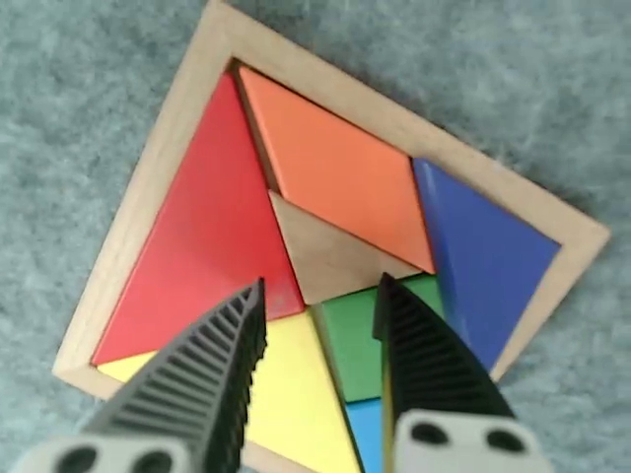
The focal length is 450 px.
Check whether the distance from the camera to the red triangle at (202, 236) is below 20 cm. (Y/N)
Y
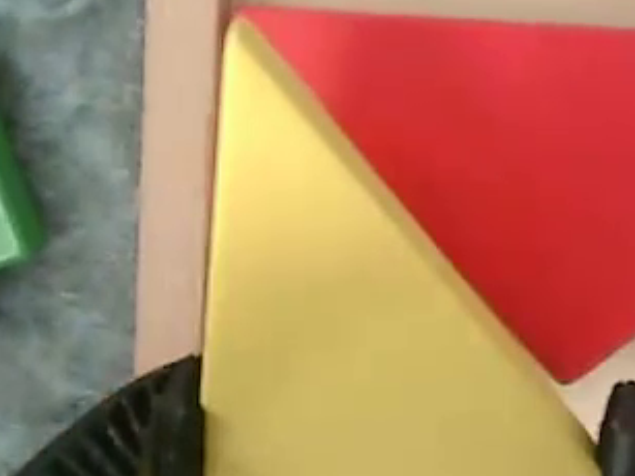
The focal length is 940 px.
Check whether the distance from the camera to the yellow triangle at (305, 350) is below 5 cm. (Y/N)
N
